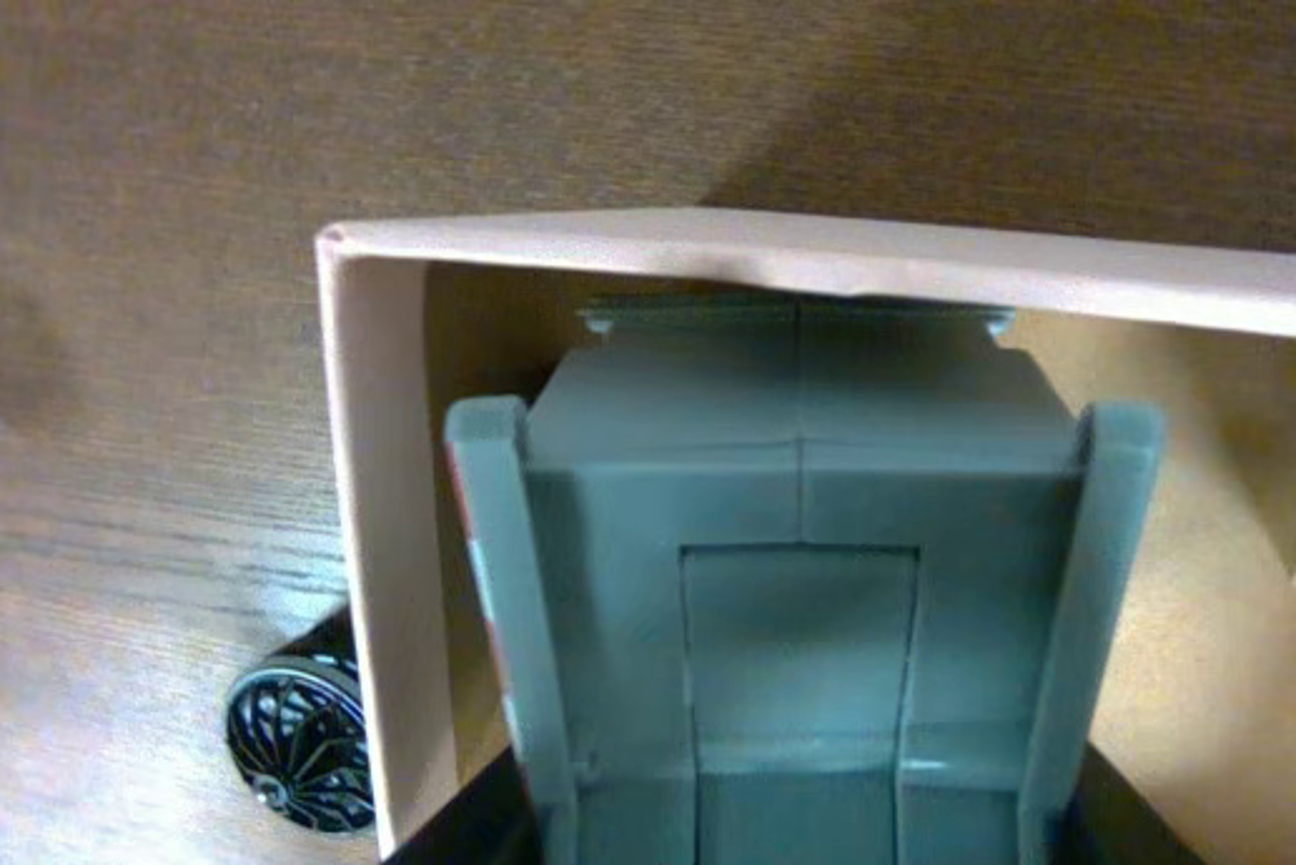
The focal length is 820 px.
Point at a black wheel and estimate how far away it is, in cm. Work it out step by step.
Pixel: (299, 735)
Opposite edges: (283, 649), (309, 825)
Apparent span = √((309 − 283)² + (825 − 649)²) = 178 px
True span ≈ 4.6 cm
Distance from the camera = focal length × true span / apparent span = 820 × 4.6 / 178 = 21.2 cm
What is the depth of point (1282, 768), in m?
0.172
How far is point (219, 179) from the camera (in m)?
0.186
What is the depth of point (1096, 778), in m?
0.070
